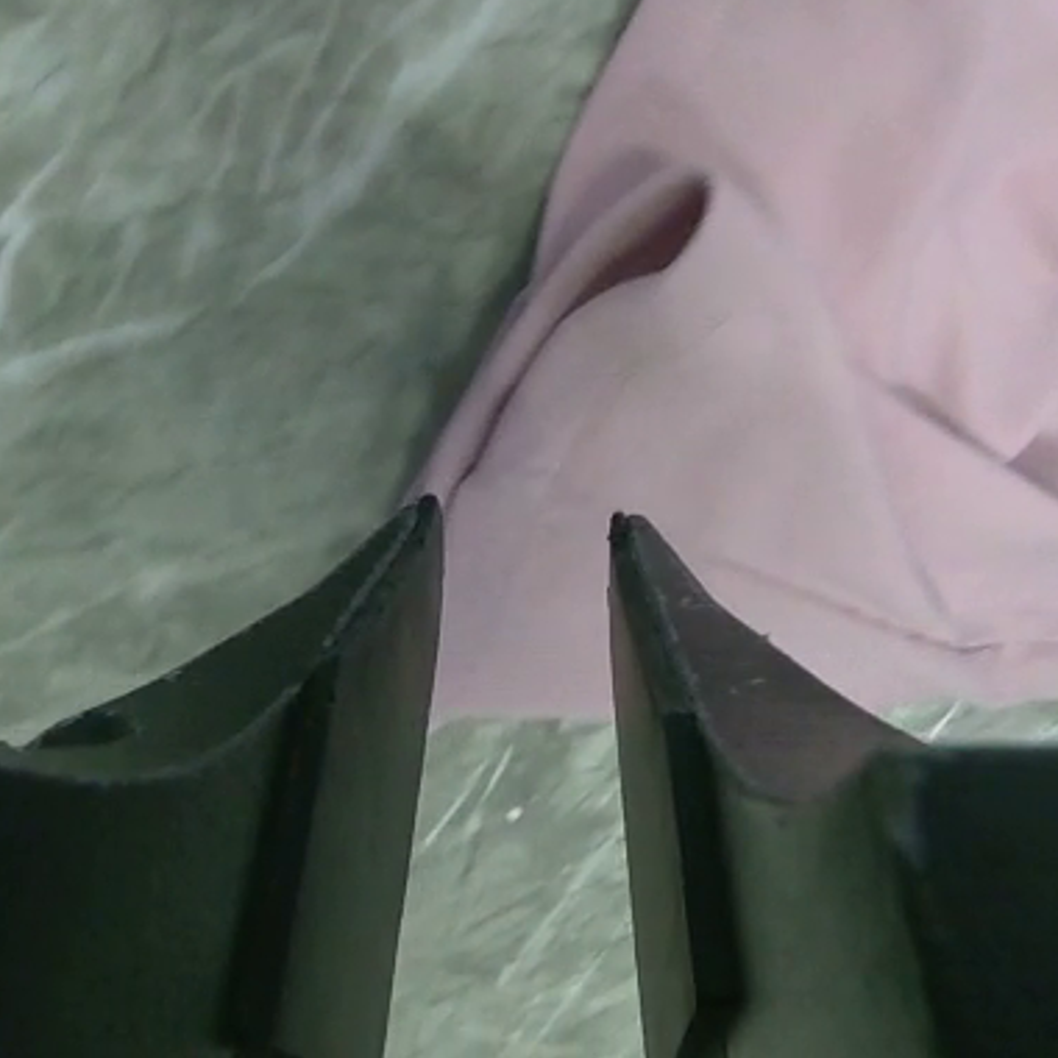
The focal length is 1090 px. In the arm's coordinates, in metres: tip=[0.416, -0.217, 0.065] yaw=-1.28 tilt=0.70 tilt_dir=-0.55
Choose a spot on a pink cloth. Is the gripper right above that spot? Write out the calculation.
Pink cloth: at (995, 290)
Spot straight below the gripper: (379, 396)
Gap right in the image ≈ 0.138 m
Gap up in the image ≈ 0.000 m
Image right, in the arm's axes = (cos(yaw), sin(yaw)) = (cos(-1.28), sin(-1.28)) = (0.287, -0.958)
Image up, in the arm's axes = (-sin(yaw), cos(yaw)) = (0.958, 0.287)
Move = gap right * image right + gap up * image up = 0.138 * (0.287, -0.958) + 0.000 * (0.958, 0.287) = (0.040, -0.132) m
Target = tip + move = (0.416, -0.217) + (0.040, -0.132) = (0.456, -0.349) m
Distance to move = sqrt(0.040^2 + (-0.132)^2) = 0.138 m
Lined up (within 0.02 m)? 0.138 >= 0.02, so no
